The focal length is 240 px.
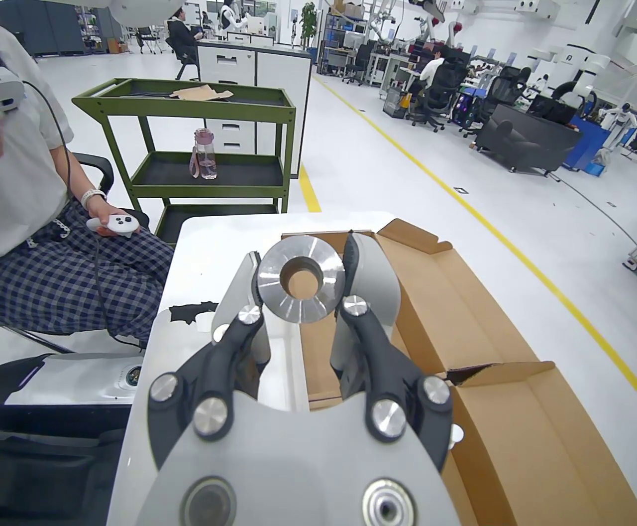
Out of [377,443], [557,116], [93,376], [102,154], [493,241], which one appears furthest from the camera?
[557,116]

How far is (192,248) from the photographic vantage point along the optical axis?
1.826ft

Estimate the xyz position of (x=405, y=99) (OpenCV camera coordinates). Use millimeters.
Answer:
(1583, -2531, 3750)

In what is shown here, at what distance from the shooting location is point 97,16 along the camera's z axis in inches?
153.07

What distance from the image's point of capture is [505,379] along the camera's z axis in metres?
0.361

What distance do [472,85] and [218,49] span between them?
14.015ft

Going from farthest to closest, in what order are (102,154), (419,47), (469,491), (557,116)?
(419,47)
(557,116)
(102,154)
(469,491)

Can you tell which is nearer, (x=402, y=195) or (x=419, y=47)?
(x=402, y=195)

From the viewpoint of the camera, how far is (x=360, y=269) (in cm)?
10.5

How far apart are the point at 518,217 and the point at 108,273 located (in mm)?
2863

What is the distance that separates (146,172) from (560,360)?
2210 mm

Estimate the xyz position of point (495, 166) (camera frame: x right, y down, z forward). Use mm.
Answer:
(2445, -1161, 2957)

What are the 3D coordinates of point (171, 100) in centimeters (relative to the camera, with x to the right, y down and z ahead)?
(-43.7, -49.2, 73.3)

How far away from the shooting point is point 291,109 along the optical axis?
32.46 inches

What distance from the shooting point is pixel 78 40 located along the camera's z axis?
409.6 cm

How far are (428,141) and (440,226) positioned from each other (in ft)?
7.077

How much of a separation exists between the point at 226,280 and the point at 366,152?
2613 mm

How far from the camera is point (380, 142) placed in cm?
294.6

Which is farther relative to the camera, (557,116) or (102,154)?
(557,116)

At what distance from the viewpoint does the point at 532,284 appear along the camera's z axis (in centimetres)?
145.2

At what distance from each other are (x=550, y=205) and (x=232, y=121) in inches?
128.80

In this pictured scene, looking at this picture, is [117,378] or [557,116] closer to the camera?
[117,378]

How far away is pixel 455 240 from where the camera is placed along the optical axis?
1.667m
